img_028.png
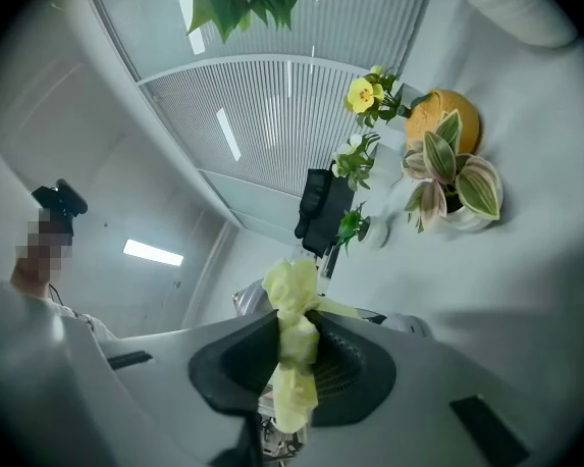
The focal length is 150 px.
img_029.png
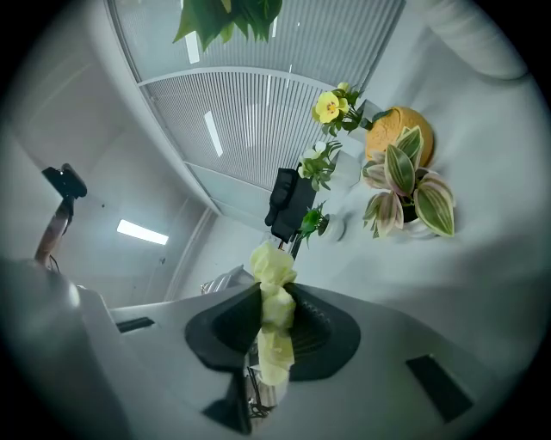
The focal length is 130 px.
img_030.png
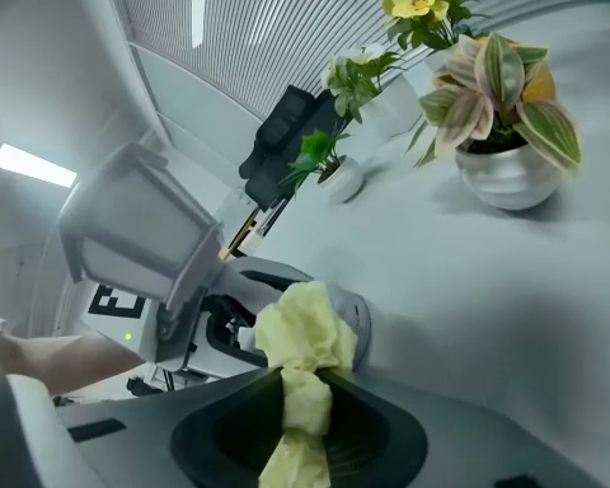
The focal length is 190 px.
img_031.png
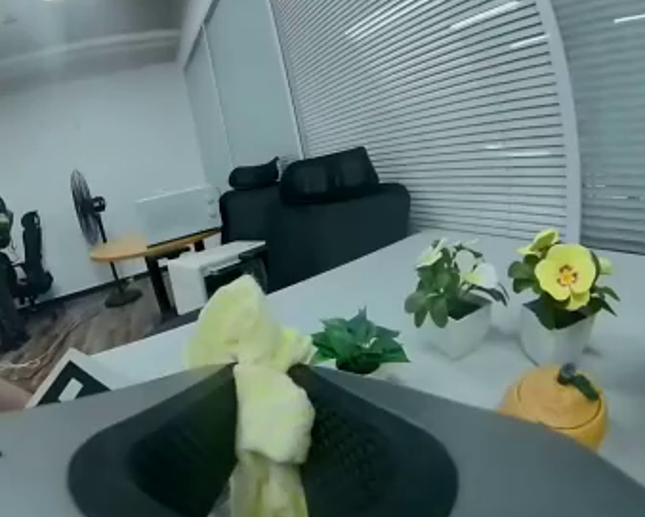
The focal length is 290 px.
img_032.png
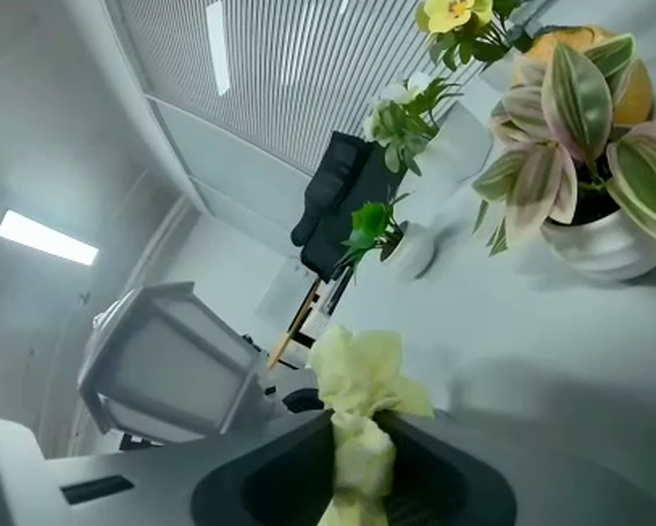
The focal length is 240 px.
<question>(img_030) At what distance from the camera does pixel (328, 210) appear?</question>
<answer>About 302 millimeters</answer>
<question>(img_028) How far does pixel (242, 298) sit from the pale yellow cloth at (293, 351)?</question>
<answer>About 65 millimeters</answer>
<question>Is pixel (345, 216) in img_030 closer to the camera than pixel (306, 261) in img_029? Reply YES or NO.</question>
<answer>YES</answer>
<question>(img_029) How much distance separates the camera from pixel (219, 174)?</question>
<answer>About 1599 millimeters</answer>
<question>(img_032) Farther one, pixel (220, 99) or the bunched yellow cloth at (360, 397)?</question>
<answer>Pixel (220, 99)</answer>
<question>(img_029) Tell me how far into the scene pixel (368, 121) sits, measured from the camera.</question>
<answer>About 118 millimeters</answer>
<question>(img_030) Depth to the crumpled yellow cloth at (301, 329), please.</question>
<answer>About 99 millimeters</answer>
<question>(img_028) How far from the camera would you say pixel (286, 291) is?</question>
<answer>About 103 millimeters</answer>
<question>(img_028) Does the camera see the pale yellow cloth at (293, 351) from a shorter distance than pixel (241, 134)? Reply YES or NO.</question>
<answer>YES</answer>
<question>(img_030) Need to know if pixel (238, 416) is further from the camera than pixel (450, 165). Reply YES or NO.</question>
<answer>NO</answer>
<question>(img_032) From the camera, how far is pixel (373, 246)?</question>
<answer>About 252 millimeters</answer>
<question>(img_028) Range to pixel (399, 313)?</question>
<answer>About 160 millimeters</answer>
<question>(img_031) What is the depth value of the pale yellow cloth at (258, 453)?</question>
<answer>About 93 millimeters</answer>
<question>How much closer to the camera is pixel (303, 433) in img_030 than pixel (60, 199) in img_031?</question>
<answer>2272 millimeters</answer>
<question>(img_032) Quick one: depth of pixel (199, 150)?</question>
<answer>About 1822 millimeters</answer>
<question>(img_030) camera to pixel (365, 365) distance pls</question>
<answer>About 103 millimeters</answer>
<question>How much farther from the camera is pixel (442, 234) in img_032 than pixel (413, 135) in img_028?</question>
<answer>123 millimeters</answer>
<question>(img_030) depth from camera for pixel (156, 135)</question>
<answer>About 2570 millimeters</answer>
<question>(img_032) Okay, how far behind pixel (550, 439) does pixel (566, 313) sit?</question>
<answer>About 25 millimeters</answer>
